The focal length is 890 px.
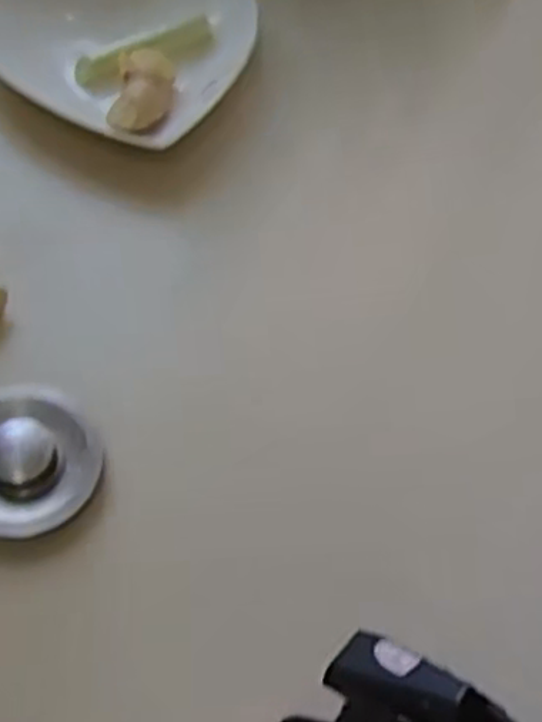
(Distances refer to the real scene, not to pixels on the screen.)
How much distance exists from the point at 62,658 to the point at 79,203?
0.289 m

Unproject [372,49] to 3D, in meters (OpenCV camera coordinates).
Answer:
(0.095, -0.293, 0.843)

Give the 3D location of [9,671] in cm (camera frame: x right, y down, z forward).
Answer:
(-12.8, 15.2, 42.7)

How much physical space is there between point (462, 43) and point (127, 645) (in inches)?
26.27

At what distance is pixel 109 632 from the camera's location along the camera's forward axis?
0.451 meters

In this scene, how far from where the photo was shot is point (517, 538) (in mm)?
507

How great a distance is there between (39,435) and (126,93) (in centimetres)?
24.1

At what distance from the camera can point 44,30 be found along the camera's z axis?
1.938 feet

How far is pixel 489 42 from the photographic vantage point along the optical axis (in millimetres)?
873

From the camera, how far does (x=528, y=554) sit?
50.1cm

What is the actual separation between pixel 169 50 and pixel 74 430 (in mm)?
291

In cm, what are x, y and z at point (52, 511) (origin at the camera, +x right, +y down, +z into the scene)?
(-11.2, 7.7, 44.6)

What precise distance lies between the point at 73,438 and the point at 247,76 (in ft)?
0.914

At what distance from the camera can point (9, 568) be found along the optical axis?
17.74 inches

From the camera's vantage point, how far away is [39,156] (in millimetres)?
584

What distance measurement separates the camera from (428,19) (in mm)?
837

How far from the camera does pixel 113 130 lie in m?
0.570

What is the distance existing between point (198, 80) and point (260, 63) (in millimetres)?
47
